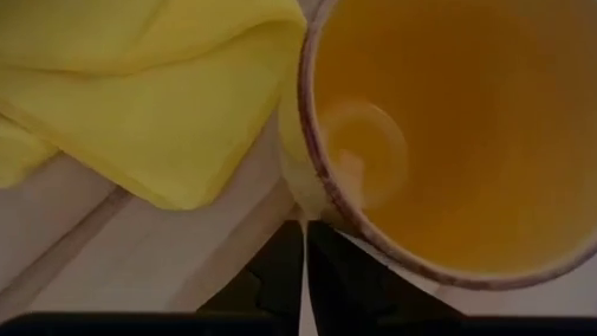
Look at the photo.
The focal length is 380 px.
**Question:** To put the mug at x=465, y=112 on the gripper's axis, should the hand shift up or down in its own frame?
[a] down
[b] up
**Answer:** b

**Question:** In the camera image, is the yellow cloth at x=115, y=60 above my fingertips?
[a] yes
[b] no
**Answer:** a

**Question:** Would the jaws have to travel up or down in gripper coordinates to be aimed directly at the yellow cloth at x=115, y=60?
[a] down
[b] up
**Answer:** b

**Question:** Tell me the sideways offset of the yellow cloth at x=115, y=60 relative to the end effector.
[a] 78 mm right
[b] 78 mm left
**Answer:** b

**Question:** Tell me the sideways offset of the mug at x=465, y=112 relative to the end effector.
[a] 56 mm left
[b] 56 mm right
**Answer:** b

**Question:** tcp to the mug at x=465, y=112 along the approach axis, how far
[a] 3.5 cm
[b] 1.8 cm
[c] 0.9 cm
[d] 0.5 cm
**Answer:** a

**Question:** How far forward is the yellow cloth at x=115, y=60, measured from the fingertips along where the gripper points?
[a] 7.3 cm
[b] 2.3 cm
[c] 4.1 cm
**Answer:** a

